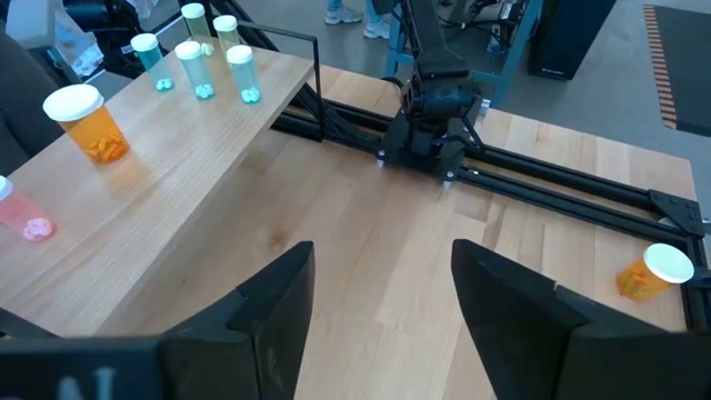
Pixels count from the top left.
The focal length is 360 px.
### Moving 49 cm along the pointing direction, do the gripper's fingertips undershoot the orange bottle @ column 72, row 106?
[A] No
[B] Yes
A

### Should the gripper move right or left so that it ends up farther from the pink bottle @ column 23, row 217?
[A] right
[B] left
A

### Does a forward translation of 40 cm carry the gripper's fingertips past the point level with the pink bottle @ column 23, row 217?
[A] No
[B] Yes
B

### Could you check whether the orange bottle @ column 72, row 106 is right or left of the gripper in this image?
[A] right
[B] left
B

